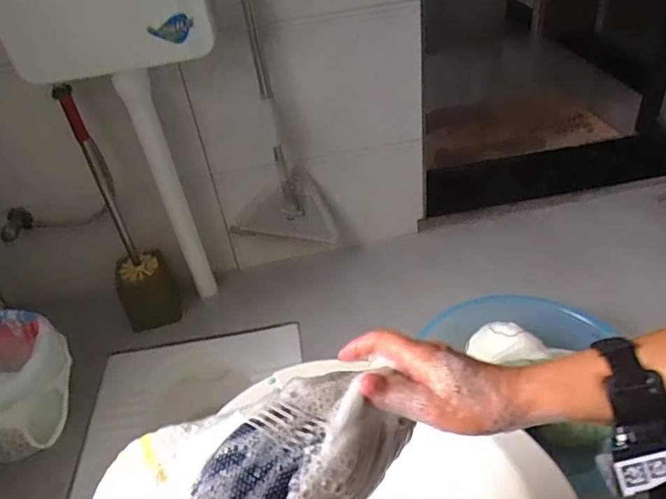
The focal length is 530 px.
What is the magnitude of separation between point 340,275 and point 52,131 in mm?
739

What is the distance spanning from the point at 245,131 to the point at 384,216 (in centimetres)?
39.4

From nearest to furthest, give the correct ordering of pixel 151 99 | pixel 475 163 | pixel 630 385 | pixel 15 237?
pixel 630 385
pixel 151 99
pixel 15 237
pixel 475 163

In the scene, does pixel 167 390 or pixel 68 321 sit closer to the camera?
pixel 167 390

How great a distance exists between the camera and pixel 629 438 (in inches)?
14.67

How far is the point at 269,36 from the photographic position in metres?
1.12

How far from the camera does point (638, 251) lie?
1.25 meters

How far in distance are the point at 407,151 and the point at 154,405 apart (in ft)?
2.58

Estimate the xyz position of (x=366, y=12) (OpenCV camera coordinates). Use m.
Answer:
(0.068, -0.477, 1.069)

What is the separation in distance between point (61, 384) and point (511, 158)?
1.28 m

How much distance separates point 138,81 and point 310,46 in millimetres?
372

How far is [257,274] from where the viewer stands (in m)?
1.34

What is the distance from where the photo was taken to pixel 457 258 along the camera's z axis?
134.6 cm

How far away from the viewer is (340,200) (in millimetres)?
1285

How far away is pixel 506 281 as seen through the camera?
1.29m

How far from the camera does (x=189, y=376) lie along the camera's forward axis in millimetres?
1161

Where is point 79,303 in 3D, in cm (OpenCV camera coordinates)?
(-62.4, 13.3, 130.5)

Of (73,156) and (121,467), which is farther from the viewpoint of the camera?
(73,156)

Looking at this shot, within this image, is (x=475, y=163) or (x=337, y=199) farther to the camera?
(x=475, y=163)

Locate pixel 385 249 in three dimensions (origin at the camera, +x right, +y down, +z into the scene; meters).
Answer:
(0.135, -0.001, 1.355)

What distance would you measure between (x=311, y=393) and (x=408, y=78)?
0.99m

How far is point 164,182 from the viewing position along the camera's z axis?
3.825ft

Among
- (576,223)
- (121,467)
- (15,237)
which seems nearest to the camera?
(121,467)
